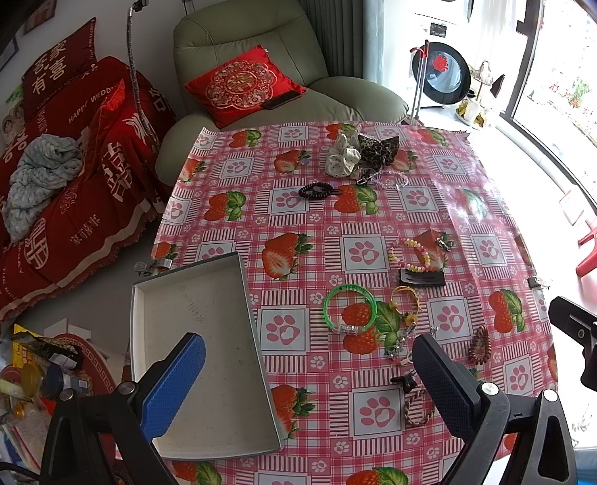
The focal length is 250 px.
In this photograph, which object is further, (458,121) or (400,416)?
(458,121)

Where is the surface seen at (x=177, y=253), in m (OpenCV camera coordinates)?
(-0.233, 0.017, 0.439)

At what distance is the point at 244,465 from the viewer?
22.9 cm

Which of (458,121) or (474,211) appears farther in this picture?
(458,121)

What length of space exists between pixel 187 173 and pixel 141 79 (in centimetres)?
129.2

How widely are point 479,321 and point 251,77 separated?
1.167m

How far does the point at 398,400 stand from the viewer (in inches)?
10.39

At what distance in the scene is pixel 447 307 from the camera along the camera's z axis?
12.81 inches

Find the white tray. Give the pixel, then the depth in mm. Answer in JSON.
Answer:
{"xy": [193, 444], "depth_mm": 243}

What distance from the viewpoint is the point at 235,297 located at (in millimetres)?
367

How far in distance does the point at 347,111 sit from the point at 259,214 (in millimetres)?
615

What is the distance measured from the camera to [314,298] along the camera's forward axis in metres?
0.360

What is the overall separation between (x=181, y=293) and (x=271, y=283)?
0.156 metres

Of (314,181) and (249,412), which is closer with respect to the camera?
(249,412)

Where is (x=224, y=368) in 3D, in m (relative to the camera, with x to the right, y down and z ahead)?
(-0.107, 0.175, 0.307)

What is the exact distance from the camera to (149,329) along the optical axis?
0.350 m

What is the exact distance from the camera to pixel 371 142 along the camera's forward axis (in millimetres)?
500

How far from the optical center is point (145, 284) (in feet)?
1.227
